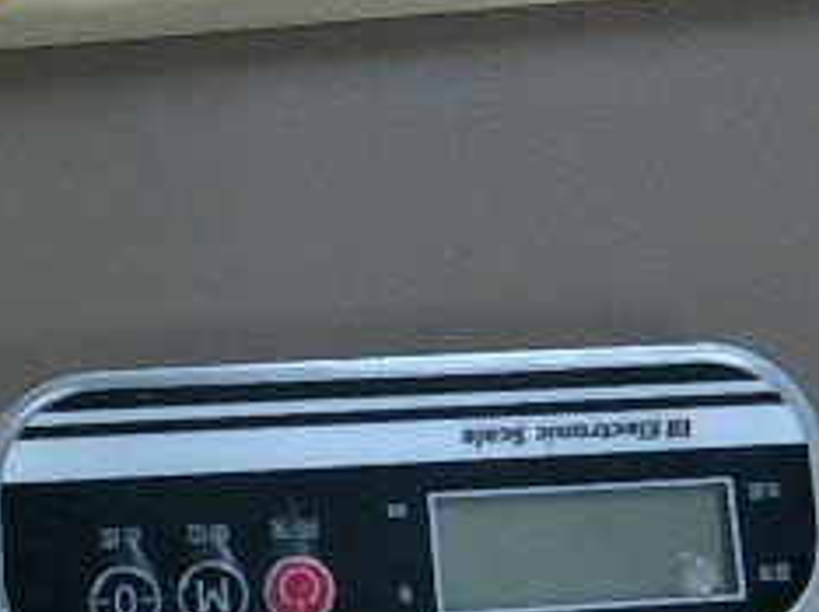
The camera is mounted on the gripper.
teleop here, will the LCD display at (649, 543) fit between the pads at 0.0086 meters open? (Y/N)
N

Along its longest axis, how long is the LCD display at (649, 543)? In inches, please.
2.0 inches

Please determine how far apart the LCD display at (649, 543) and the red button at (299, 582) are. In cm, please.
6.1 centimeters

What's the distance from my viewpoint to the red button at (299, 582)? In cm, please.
26.9 centimeters

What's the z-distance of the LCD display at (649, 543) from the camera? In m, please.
0.278 meters

